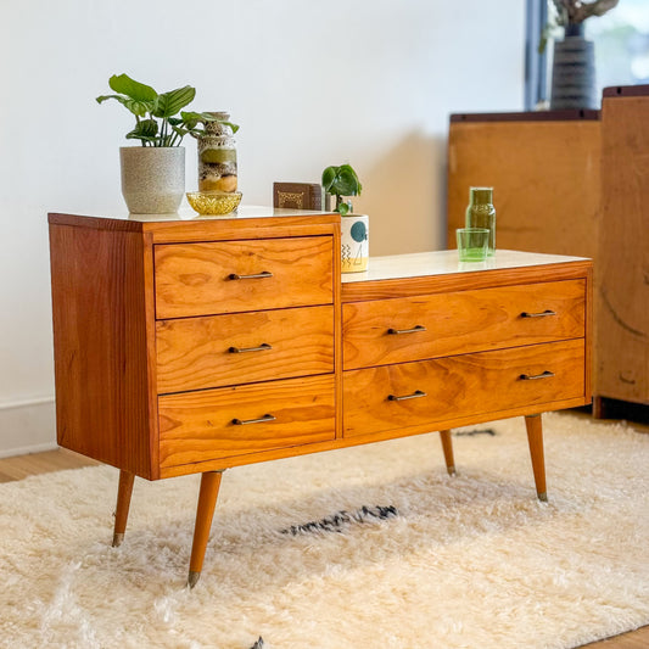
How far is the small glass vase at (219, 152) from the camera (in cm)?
197.8
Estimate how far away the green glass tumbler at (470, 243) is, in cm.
230.5
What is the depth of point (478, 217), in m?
2.377
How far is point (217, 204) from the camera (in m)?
1.936
